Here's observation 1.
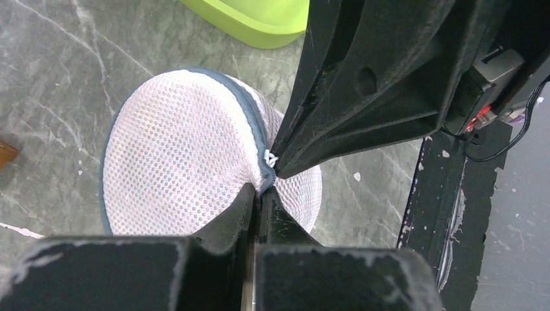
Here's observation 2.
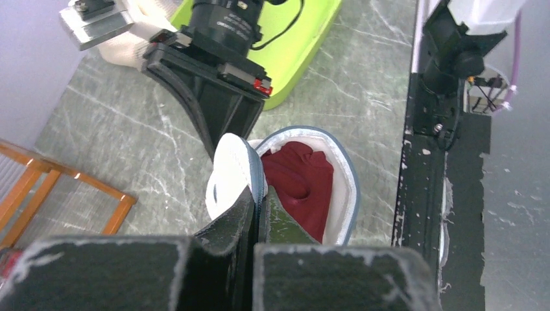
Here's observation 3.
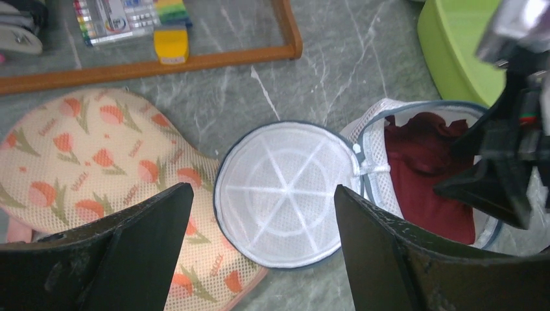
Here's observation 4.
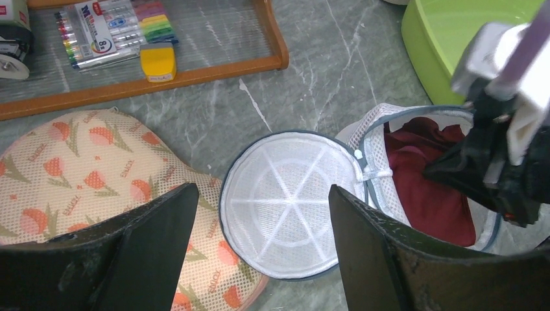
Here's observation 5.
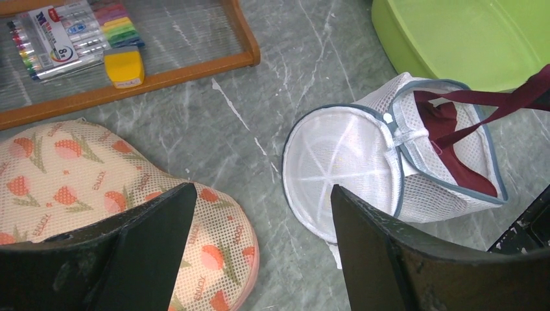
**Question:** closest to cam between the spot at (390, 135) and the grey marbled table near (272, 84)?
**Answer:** spot at (390, 135)

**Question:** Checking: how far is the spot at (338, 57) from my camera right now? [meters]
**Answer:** 0.474

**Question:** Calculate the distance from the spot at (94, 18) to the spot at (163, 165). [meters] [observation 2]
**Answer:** 0.345

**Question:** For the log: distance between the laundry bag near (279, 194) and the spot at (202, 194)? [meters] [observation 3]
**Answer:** 0.090

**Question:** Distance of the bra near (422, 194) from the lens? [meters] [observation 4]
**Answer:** 0.299

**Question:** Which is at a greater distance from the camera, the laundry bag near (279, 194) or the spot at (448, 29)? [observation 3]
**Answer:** spot at (448, 29)

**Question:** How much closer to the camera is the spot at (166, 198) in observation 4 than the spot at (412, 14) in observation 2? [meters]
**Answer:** 0.421

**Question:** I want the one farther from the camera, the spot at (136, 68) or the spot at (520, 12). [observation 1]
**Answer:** spot at (136, 68)

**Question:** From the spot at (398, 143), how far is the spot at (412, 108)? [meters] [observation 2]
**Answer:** 0.068

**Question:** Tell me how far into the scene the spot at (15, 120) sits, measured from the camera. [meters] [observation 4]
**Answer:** 0.351

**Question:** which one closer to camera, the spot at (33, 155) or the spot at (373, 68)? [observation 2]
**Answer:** spot at (33, 155)

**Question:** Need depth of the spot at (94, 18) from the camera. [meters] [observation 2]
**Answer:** 0.190

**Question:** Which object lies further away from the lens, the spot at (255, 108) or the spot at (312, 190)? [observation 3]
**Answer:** spot at (255, 108)

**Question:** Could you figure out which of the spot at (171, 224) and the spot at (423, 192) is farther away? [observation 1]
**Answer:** spot at (423, 192)

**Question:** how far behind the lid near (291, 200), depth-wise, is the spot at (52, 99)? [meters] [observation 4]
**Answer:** 0.062

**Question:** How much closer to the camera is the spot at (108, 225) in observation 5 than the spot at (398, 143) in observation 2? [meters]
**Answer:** 0.361

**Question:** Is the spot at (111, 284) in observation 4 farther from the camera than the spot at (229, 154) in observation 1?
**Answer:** No.

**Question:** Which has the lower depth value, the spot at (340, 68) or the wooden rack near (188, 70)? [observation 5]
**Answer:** wooden rack near (188, 70)

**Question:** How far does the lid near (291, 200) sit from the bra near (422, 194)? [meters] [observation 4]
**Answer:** 0.141

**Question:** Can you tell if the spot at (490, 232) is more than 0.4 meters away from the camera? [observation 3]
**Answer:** No.

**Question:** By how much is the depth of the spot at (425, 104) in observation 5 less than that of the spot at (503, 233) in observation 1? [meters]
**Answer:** 0.086

